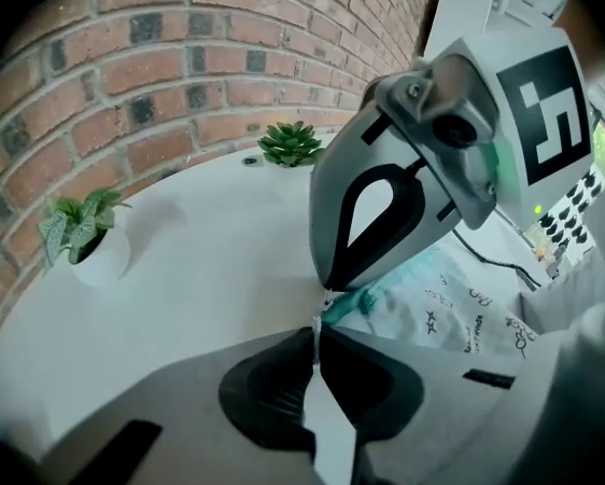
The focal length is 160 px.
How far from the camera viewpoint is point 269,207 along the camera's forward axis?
192 mm

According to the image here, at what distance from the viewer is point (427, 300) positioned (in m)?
0.105

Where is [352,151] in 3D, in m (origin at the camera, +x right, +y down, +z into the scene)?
(0.030, -0.057, 0.092)

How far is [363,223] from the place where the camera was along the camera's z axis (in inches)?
7.50

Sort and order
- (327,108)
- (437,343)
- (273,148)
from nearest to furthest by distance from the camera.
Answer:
(437,343)
(273,148)
(327,108)

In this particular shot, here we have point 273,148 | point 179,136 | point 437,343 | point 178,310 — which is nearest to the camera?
point 437,343

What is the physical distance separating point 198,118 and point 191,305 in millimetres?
282

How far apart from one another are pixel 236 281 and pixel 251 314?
0.100ft

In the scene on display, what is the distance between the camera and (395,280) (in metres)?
0.121

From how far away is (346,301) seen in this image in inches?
4.45

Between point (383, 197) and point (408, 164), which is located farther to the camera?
point (383, 197)

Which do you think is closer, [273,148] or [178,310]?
[178,310]

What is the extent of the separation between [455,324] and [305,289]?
12.4 centimetres

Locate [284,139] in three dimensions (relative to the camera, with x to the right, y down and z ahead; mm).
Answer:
(-19, -104, 150)

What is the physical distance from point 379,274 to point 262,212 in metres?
0.139

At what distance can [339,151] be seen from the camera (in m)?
0.093

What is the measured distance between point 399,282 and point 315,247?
7.8 cm

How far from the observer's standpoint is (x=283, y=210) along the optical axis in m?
0.191

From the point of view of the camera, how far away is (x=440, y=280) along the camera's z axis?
0.434 feet

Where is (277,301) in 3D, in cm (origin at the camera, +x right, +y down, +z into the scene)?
(-2.0, 4.5, 12.0)

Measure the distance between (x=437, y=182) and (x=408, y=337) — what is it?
0.111 metres

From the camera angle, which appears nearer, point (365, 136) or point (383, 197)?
point (365, 136)

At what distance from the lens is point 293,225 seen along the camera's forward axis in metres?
0.175
